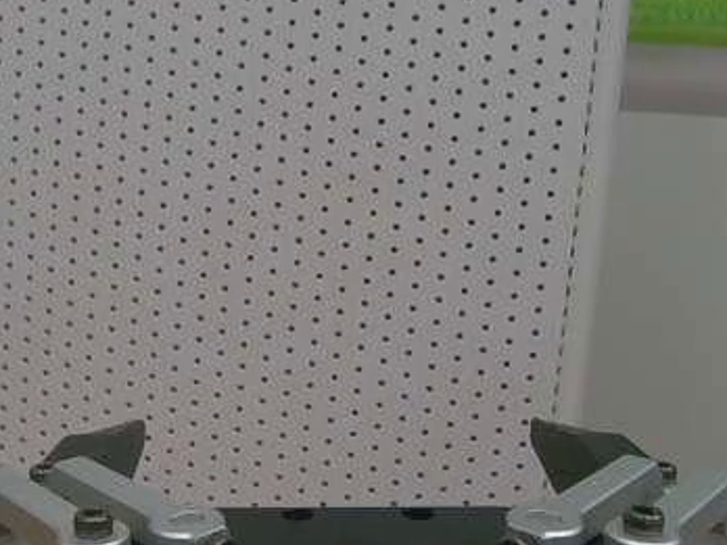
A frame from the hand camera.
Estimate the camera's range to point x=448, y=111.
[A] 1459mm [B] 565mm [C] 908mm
B
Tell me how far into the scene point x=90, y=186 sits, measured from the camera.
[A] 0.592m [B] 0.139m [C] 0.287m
A
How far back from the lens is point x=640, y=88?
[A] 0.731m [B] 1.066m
B
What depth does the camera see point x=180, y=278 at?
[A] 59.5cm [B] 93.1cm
A
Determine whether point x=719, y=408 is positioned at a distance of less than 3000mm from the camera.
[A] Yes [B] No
A
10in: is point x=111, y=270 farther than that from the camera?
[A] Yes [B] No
A
